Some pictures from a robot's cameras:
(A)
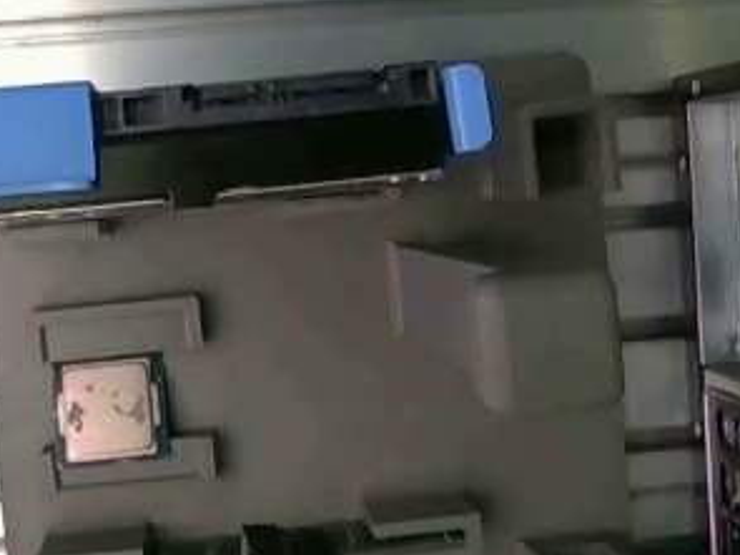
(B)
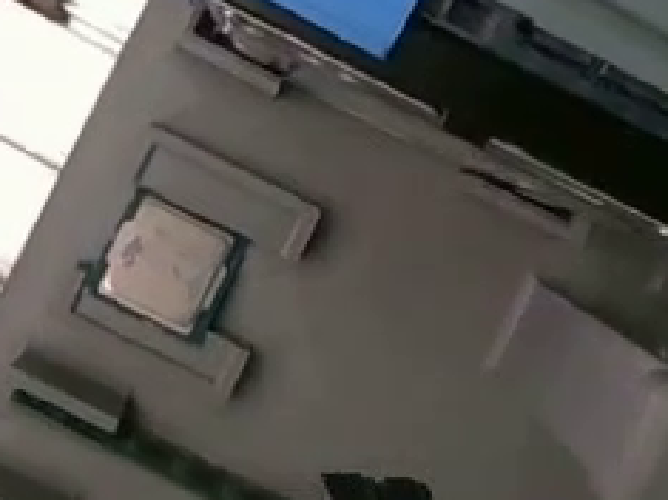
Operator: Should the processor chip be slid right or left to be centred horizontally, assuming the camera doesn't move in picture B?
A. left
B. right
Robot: B.
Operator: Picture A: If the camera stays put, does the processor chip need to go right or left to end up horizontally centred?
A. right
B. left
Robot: A.
